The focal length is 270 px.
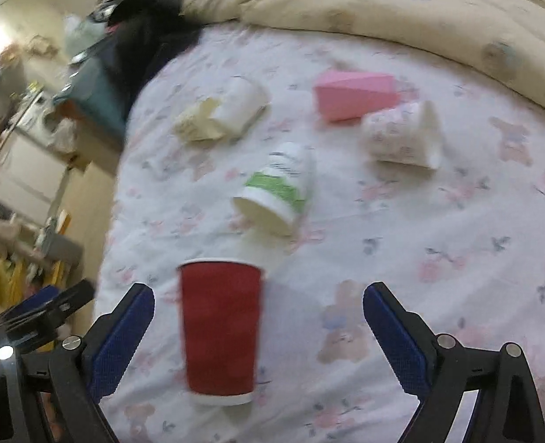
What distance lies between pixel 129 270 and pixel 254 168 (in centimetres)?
24.3

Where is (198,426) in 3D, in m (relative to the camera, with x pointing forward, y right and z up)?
(0.215, -0.072, -0.215)

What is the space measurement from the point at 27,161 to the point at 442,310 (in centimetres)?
294.8

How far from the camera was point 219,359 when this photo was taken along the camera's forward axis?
204 millimetres

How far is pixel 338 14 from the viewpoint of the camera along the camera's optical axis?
14.11 inches

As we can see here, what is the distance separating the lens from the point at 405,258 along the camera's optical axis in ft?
0.751

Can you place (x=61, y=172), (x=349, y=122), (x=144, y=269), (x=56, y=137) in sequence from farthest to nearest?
1. (x=61, y=172)
2. (x=56, y=137)
3. (x=144, y=269)
4. (x=349, y=122)

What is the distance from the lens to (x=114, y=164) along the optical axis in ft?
3.008

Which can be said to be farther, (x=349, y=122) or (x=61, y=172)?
(x=61, y=172)

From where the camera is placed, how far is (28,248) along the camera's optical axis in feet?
3.629

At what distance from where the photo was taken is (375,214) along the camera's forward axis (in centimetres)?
26.2

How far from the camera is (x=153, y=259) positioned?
36.1 cm

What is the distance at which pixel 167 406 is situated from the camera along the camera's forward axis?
9.53 inches

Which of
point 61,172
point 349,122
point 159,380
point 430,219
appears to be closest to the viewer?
point 430,219

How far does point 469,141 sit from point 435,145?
0.050 m

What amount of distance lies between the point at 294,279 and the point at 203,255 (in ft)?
0.408

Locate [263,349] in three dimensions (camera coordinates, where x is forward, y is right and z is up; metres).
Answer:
(0.247, -0.007, -0.126)

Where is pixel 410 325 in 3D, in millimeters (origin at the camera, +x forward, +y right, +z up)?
(84, 50, -38)

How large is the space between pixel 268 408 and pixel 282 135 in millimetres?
334

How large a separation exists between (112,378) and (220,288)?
0.503 ft

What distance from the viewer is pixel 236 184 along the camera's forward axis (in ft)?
1.171

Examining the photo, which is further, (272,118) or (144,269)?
(272,118)

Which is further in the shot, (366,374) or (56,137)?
(56,137)
